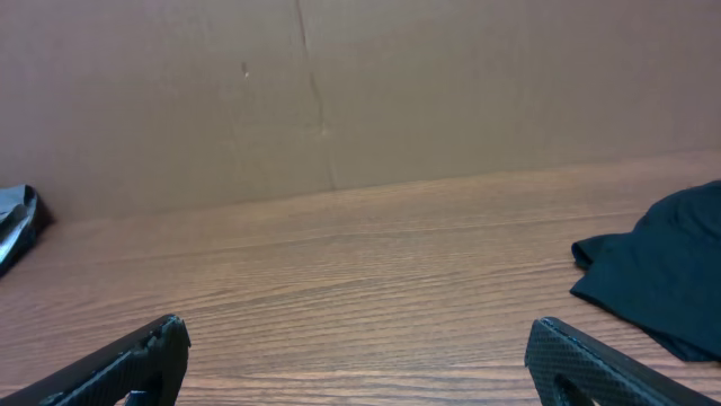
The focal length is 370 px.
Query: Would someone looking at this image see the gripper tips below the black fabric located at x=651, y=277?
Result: Yes
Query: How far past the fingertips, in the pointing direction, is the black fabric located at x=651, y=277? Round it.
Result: 20 cm
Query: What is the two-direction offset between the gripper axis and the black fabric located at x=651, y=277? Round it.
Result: Right: 27 cm, down: 13 cm
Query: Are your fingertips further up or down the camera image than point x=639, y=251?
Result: Down
